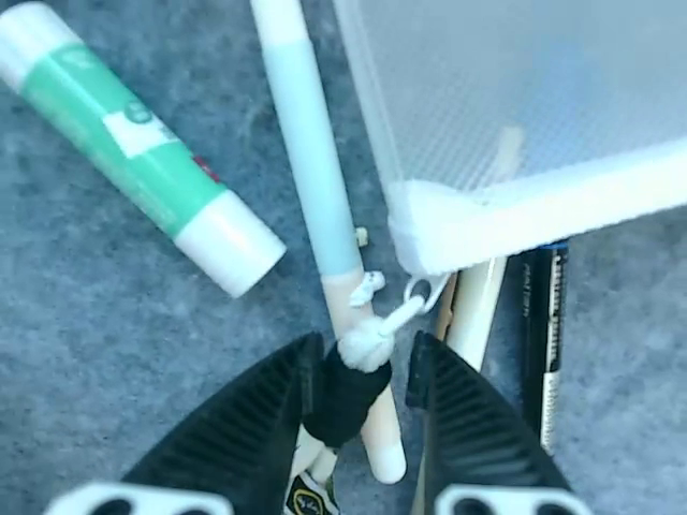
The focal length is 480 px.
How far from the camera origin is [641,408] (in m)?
0.142

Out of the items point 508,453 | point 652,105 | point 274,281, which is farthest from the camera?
point 274,281

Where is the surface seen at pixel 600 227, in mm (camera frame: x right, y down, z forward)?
(64, -8, 127)

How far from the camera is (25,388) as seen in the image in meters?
0.162

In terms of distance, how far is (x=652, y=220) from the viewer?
12.5 centimetres

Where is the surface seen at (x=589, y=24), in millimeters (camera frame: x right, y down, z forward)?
(54, -54, 112)

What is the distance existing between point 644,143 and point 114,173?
131 millimetres

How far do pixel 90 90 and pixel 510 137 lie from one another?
0.104 m

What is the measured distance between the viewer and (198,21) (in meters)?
0.120

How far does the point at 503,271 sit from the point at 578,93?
0.048 m

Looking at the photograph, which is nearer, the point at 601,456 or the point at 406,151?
the point at 406,151

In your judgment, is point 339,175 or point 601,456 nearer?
point 339,175

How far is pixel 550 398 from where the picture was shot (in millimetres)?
133

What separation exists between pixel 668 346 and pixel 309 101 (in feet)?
0.388

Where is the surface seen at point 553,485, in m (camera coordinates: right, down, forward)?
(0.032, 0.037, 0.078)

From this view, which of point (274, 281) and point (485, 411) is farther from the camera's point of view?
point (274, 281)

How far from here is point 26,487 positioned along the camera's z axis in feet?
0.577

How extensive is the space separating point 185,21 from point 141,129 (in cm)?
2.9

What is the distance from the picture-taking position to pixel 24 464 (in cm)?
17.2

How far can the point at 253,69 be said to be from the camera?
0.403ft

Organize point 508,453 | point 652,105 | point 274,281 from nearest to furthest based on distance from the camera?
1. point 508,453
2. point 652,105
3. point 274,281

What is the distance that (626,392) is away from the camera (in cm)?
14.1

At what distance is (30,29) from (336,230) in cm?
8.8
